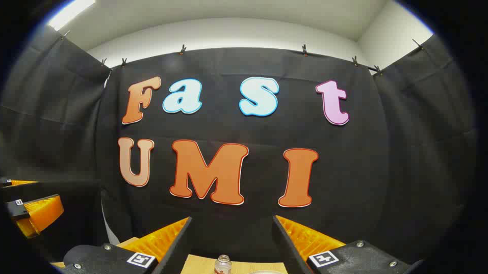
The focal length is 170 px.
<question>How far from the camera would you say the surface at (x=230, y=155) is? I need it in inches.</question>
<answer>around 29.0 inches</answer>
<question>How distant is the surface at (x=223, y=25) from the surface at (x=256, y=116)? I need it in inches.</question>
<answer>around 33.7 inches</answer>
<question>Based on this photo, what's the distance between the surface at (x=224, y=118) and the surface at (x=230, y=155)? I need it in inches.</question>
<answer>around 7.8 inches</answer>
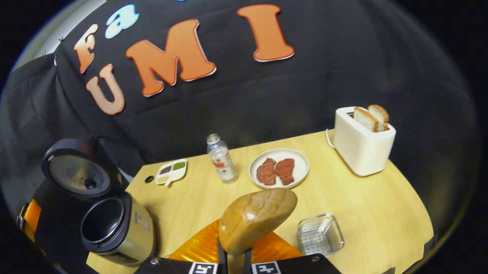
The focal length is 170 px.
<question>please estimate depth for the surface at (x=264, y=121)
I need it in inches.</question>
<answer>around 28.6 inches</answer>
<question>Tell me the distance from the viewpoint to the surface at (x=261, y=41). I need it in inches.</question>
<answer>around 21.1 inches</answer>
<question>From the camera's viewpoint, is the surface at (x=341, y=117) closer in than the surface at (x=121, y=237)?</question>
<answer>nope</answer>
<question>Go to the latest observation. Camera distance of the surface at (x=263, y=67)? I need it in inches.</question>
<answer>around 23.6 inches</answer>
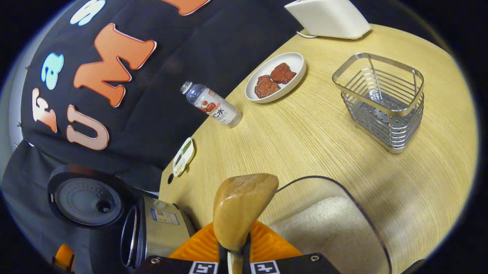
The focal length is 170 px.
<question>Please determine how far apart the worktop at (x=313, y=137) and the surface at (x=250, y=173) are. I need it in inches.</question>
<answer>around 5.8 inches</answer>
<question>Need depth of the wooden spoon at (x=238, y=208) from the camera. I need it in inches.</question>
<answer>around 3.2 inches</answer>
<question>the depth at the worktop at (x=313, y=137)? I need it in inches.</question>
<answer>around 10.5 inches</answer>
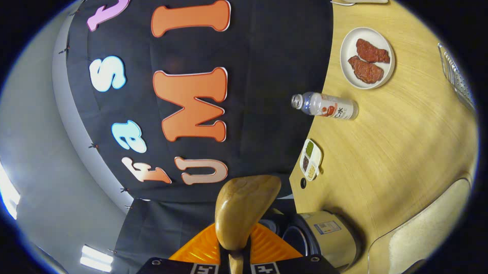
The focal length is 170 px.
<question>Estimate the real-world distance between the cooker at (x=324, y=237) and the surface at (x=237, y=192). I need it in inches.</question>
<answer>around 12.6 inches</answer>
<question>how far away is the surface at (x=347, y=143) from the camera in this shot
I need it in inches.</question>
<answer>around 16.8 inches</answer>
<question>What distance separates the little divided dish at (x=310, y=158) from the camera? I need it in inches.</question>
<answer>around 25.4 inches</answer>
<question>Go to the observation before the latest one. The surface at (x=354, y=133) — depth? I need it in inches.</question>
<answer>around 8.3 inches</answer>
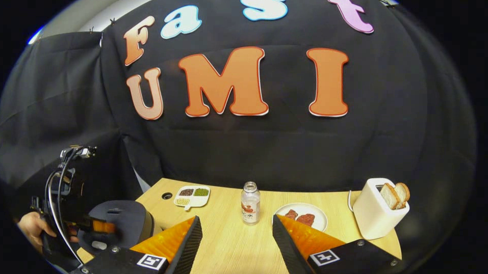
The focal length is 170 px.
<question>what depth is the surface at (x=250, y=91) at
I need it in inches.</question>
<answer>around 24.2 inches</answer>
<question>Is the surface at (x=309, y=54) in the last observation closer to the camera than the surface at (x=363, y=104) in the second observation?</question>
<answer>yep</answer>
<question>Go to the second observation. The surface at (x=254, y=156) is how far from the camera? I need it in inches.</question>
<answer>around 26.5 inches</answer>
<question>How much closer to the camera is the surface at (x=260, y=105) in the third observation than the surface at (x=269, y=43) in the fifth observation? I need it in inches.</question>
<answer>3.3 inches</answer>
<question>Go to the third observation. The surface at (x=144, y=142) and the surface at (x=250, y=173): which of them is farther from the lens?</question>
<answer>the surface at (x=144, y=142)</answer>
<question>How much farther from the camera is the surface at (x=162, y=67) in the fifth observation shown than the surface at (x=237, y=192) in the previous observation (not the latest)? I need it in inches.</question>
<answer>22.0 inches</answer>
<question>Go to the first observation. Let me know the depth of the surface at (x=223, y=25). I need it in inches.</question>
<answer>around 36.6 inches</answer>
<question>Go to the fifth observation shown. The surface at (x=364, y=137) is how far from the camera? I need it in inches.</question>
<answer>around 22.4 inches</answer>
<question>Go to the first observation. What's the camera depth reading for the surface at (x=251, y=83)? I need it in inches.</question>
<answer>around 31.7 inches</answer>
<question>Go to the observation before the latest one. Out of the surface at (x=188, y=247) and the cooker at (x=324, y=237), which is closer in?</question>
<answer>the surface at (x=188, y=247)</answer>
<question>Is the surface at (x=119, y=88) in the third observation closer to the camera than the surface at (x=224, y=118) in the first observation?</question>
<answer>yep</answer>
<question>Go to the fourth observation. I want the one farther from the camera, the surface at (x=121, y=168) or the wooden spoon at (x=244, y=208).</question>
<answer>the surface at (x=121, y=168)</answer>
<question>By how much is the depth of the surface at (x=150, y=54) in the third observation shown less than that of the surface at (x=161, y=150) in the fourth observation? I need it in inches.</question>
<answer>12.3 inches</answer>
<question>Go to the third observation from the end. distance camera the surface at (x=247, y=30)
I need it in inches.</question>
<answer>around 20.4 inches</answer>
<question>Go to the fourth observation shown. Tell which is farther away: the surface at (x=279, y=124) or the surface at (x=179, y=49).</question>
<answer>the surface at (x=279, y=124)</answer>
